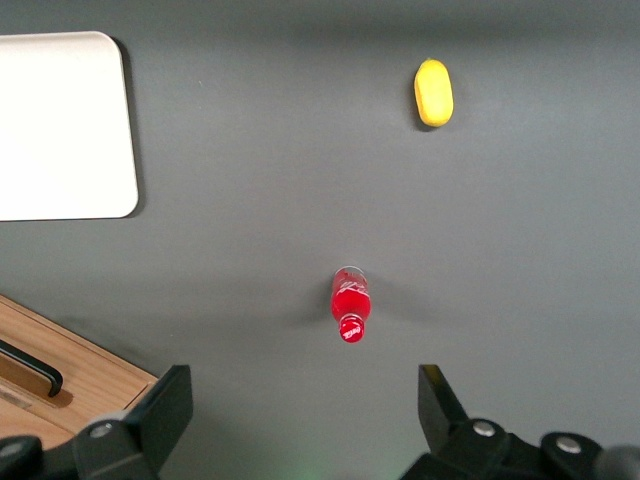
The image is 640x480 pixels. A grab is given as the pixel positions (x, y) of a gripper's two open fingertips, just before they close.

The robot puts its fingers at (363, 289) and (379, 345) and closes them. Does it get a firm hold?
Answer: No

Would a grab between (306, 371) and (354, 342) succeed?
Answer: No

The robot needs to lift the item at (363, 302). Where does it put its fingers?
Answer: [[328, 306], [378, 320]]

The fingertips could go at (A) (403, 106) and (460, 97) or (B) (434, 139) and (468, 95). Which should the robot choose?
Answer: A

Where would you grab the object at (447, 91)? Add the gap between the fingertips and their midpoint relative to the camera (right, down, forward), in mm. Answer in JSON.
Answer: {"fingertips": [[407, 98], [454, 91]], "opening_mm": 67, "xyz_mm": [151, -206, 543]}

